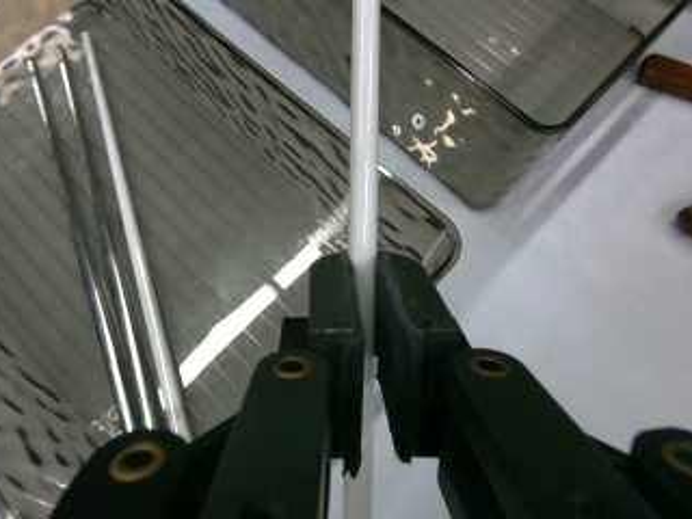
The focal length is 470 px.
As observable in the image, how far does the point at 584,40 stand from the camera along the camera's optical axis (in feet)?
0.887

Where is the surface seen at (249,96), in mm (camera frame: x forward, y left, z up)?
(195, 41, 69)

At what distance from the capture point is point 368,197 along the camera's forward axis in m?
0.087

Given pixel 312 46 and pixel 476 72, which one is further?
pixel 476 72

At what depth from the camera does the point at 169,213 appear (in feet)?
0.762

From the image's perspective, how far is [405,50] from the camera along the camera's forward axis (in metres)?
0.186

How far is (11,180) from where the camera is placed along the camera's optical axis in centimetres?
23.5

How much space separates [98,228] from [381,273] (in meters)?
0.189

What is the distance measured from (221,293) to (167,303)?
0.085 feet

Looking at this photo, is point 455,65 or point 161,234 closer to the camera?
point 455,65

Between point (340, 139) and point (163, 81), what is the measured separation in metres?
0.146

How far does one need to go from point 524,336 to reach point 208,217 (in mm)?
162

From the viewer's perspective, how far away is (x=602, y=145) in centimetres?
25.2

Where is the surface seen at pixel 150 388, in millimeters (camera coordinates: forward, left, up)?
(205, 88, -58)

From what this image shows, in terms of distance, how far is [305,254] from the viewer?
0.229m

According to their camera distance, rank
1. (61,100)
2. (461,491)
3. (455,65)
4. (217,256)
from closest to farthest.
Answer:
1. (461,491)
2. (455,65)
3. (217,256)
4. (61,100)

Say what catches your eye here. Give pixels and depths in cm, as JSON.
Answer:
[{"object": "white chopstick", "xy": [364, 130], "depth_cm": 8.5}]

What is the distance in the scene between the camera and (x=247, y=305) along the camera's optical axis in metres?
0.220
